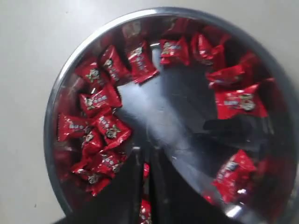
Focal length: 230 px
**Question:** Looking down the gripper's axis, how far ahead of the tips is the bowl @ (48,127), in mm? Digits only.
**Answer:** 112

**Question:** Does the hand's line of travel pass the candies @ (100,100) at a distance of 30 mm or less? Yes or no?
**Answer:** no

**Question:** What forward advance puts the fingertips level with the candies @ (100,100), in mm? Digits only.
**Answer:** 132

**Question:** The bowl @ (48,127) sits on which side of the fingers, left or right?
**Answer:** left

